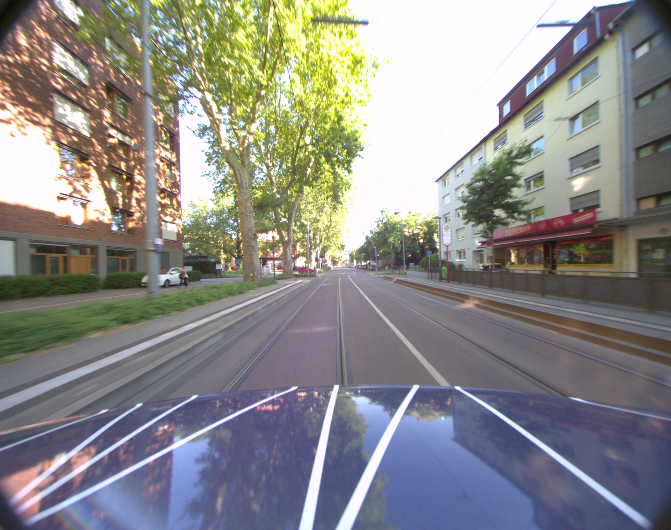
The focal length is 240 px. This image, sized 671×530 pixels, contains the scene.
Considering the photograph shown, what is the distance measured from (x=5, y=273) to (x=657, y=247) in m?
34.2

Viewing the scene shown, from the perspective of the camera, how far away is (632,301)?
5795 mm

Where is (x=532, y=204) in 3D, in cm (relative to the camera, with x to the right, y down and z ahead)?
(1648, -533, 1981)

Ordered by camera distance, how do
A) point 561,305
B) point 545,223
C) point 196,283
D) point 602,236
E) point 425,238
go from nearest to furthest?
point 561,305 → point 602,236 → point 545,223 → point 196,283 → point 425,238

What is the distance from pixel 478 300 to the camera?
27.8 ft

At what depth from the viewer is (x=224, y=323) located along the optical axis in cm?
564

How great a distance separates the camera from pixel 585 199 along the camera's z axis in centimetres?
1571

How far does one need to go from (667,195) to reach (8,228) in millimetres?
33022

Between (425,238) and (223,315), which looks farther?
(425,238)

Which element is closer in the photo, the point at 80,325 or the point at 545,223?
the point at 80,325

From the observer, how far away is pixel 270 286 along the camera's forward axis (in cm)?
1531

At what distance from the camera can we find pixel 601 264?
1579cm

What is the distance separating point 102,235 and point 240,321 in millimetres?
17959

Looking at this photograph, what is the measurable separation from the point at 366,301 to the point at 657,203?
57.1 feet

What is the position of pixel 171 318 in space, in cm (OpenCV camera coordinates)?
(-458, 141, 654)

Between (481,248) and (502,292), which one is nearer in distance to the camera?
(502,292)

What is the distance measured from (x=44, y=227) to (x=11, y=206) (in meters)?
1.60

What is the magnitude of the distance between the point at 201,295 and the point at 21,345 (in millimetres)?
5055

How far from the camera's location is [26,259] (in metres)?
12.4

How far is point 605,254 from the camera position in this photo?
14795mm

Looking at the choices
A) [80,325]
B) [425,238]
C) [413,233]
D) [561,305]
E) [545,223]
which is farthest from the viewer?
[413,233]

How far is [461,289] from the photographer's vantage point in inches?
476

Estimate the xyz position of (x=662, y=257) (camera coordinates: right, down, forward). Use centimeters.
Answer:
(1671, -54, 1211)
